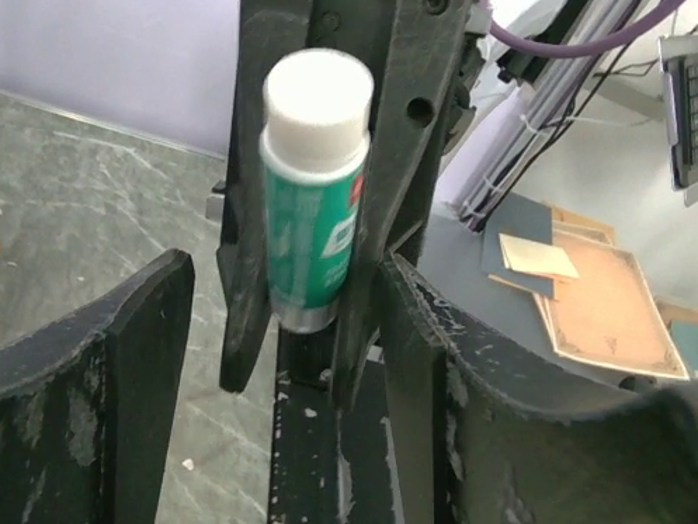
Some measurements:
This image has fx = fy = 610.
Measured across, the green glue stick @ (316, 82) comes to 1.9 centimeters.
The estimated depth of the green glue stick @ (316, 82) from the camera is 10.4 centimeters.
